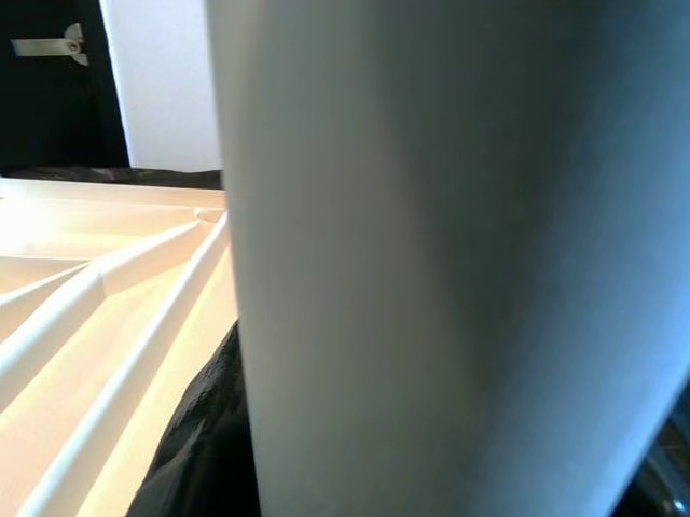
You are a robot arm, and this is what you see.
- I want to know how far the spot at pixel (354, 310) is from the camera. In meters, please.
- Around 0.065 m.
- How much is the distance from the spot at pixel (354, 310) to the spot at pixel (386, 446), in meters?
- Approximately 0.022 m.
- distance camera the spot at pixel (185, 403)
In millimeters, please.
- Roughly 67 mm.
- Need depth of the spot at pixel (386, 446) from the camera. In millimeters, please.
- Roughly 67 mm from the viewpoint.
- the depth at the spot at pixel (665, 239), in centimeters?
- Estimated at 5.4 cm.
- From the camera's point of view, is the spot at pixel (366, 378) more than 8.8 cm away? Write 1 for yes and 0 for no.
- 0
